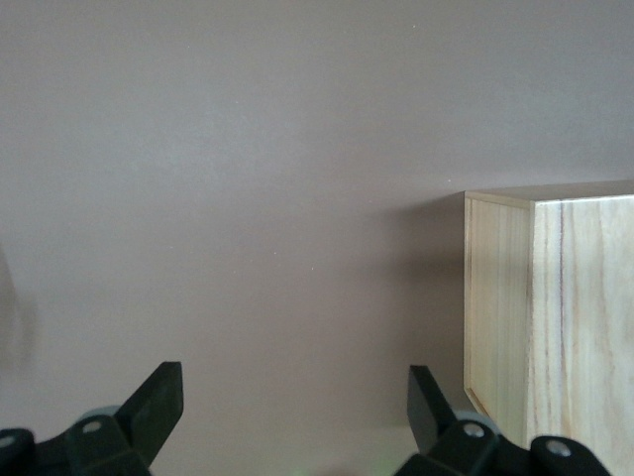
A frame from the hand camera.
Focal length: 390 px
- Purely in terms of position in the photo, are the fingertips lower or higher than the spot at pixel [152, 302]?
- Lower
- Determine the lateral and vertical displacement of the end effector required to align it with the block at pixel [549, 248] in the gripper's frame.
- Right by 25.5 centimetres, up by 3.4 centimetres
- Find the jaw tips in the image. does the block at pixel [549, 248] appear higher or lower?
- Higher
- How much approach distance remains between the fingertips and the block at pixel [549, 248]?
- About 24.8 centimetres
